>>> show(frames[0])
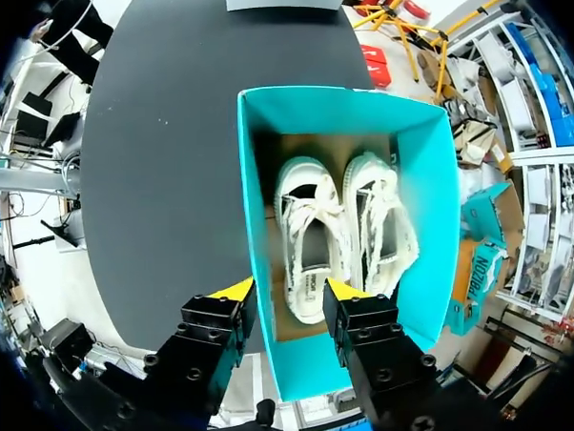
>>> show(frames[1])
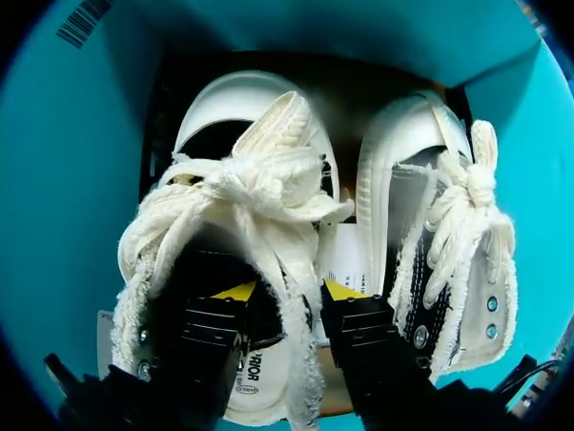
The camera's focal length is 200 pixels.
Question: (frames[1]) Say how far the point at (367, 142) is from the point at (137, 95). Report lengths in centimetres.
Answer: 15.3 cm

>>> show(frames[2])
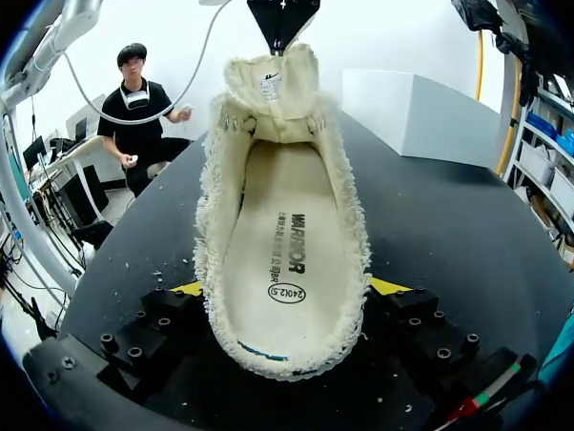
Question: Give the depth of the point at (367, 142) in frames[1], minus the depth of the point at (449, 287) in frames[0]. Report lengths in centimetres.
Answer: -10.6 cm

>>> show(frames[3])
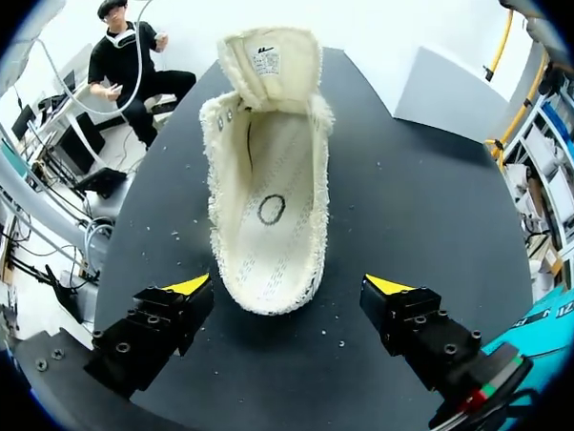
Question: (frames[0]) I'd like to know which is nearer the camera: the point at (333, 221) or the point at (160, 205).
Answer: the point at (333, 221)

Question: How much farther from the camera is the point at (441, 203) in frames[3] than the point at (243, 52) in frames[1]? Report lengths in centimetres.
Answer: 7.4 cm

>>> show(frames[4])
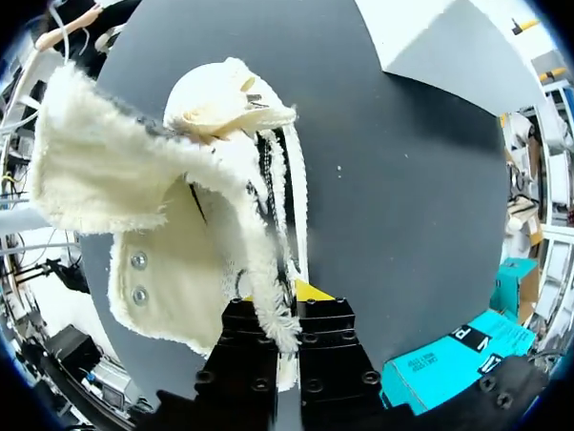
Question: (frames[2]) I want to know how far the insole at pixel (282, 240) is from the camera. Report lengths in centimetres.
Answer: 11.3 cm

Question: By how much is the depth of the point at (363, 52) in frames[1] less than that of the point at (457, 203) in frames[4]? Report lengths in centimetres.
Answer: 6.8 cm

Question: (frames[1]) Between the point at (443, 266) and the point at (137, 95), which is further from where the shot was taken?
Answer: the point at (137, 95)

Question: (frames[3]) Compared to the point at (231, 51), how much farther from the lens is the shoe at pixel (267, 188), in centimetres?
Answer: 7.7 cm

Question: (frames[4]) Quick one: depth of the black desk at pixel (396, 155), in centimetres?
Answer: 17.1 cm

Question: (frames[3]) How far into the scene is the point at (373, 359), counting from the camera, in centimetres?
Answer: 12.6 cm

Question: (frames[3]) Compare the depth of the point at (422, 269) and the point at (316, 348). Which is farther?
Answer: the point at (422, 269)

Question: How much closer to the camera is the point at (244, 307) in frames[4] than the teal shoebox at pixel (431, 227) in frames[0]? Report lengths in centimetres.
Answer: 17.4 cm

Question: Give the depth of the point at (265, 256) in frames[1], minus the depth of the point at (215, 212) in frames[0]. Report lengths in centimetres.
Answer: -24.6 cm

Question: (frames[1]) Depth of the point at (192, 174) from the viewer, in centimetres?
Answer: 6.9 cm

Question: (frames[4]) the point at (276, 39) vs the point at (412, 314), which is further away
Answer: the point at (412, 314)

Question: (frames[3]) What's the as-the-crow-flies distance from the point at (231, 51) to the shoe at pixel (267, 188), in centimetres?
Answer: 13.0 cm

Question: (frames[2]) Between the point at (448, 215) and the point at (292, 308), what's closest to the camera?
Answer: the point at (292, 308)

